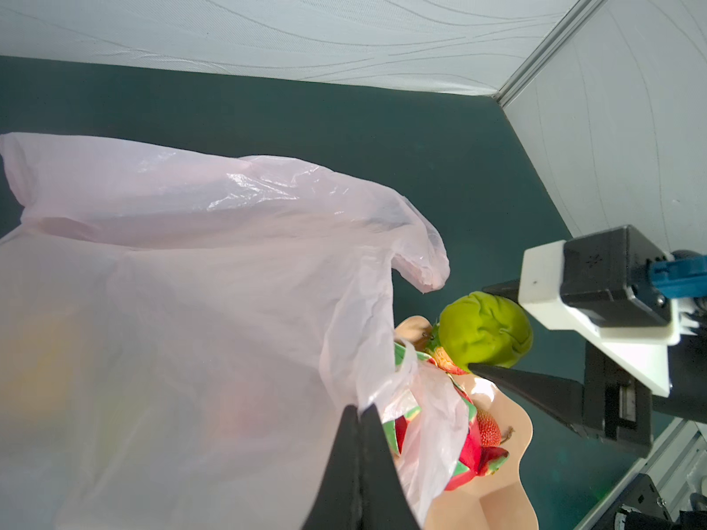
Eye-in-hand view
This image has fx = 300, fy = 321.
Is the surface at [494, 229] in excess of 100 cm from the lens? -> No.
